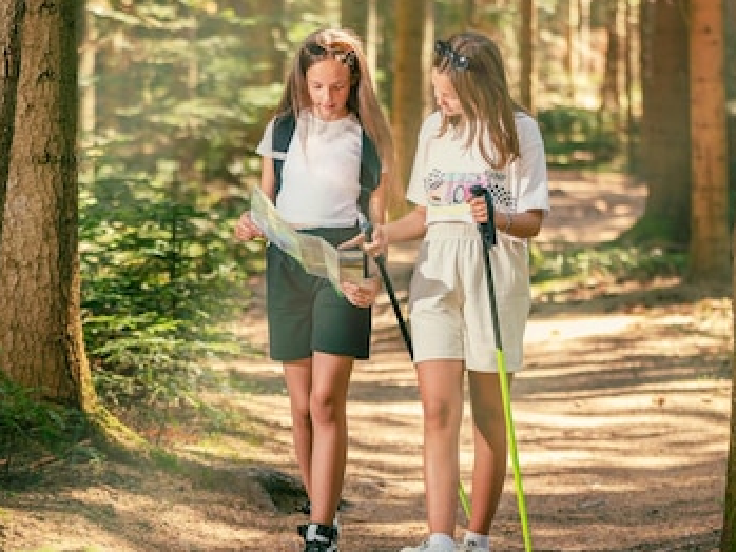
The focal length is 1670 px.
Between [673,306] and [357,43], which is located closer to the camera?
[357,43]

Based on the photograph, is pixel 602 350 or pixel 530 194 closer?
pixel 530 194

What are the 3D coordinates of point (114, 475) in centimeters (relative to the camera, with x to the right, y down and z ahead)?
(-138, 109, 909)

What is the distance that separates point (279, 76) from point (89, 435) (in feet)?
52.4

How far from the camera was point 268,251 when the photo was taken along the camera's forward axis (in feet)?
25.1

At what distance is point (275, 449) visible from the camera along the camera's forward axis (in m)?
11.3

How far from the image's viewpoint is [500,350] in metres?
7.00

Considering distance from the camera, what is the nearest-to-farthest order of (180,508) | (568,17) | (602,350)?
(180,508) < (602,350) < (568,17)

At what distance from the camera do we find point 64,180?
9233mm

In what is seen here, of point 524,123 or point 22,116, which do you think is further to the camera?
point 22,116

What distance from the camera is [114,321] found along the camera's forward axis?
10671 mm

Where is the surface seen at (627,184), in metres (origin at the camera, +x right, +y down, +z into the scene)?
(6.21, -2.20, 40.62)

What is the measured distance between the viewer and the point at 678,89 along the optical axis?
23775 millimetres

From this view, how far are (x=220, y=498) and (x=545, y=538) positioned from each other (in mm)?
1822

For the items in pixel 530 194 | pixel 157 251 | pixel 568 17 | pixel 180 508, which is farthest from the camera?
pixel 568 17

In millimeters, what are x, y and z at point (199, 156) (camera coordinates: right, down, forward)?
(-2502, -1769, 24733)

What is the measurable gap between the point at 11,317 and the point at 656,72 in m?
15.9

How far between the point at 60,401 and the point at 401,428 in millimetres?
4107

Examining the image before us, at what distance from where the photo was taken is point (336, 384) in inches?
292

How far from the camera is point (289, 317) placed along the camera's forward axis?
752 centimetres

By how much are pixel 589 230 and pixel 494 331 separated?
23.2 meters

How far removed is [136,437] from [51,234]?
1.35 meters

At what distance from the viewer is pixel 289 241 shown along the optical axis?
705 centimetres
